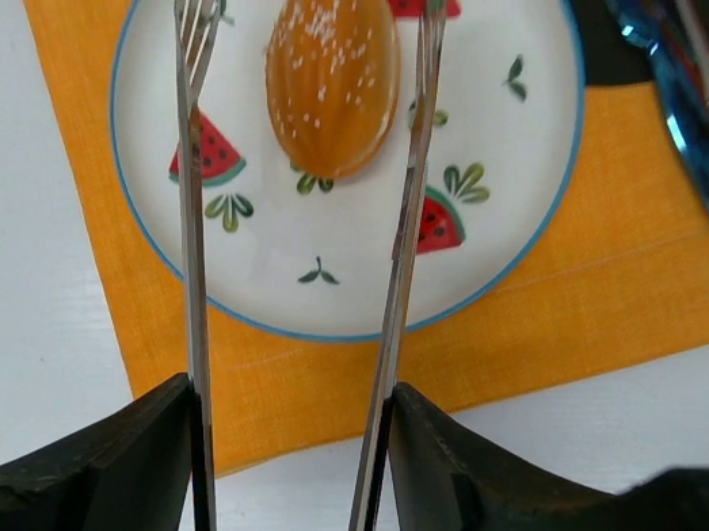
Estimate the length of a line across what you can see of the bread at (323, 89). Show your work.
True size ~ 5.2 cm
Edge pixels: (267, 89), (397, 89)
Size in pixels = 397 - 267 = 130 px
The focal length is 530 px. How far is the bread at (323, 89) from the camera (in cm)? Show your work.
Depth = focal length * true size / size in pixels = 530 * 5.2 / 130 = 21.2 cm
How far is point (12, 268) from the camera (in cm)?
26.7
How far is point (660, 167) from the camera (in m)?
0.236
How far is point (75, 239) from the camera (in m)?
0.263
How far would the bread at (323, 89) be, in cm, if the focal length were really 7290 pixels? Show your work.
Depth = focal length * true size / size in pixels = 7290 * 5.2 / 130 = 291.6 cm
